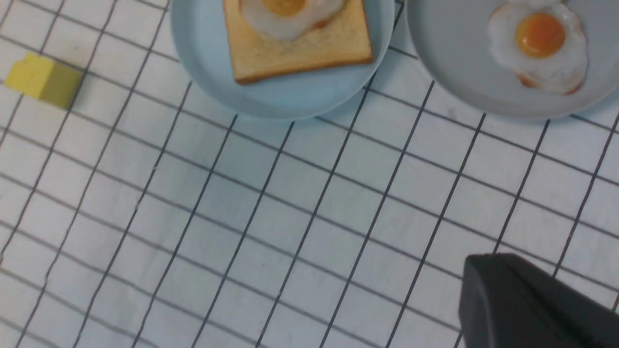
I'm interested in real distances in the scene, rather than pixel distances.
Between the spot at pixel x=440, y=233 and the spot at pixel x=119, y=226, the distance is 274 millimetres.
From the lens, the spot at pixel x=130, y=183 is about 388 millimetres away.
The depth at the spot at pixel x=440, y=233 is 355 millimetres.
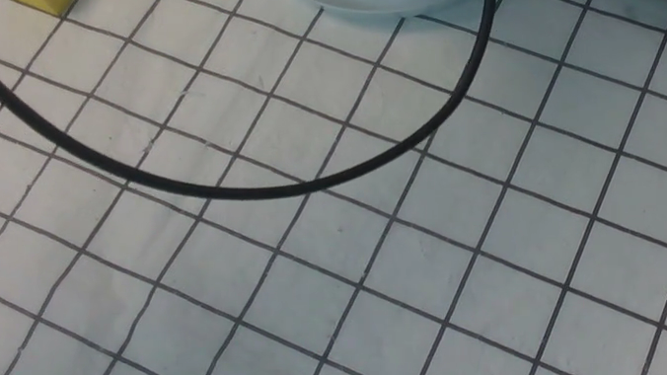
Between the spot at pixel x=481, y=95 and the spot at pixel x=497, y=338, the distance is 136 millimetres.
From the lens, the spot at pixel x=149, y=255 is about 490 millimetres away.
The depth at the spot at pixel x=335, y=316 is 456 millimetres.
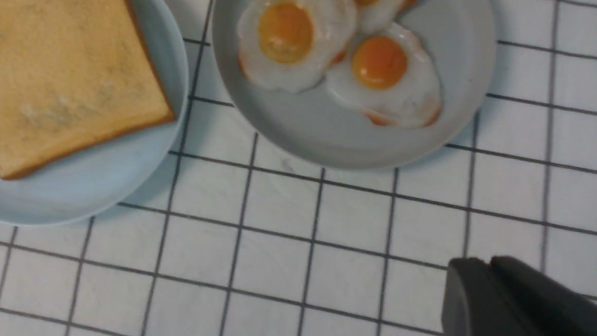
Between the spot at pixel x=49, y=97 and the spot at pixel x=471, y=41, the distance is 279 millimetres.
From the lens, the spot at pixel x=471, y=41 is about 321 millimetres away.
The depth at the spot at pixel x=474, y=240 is 299 millimetres.
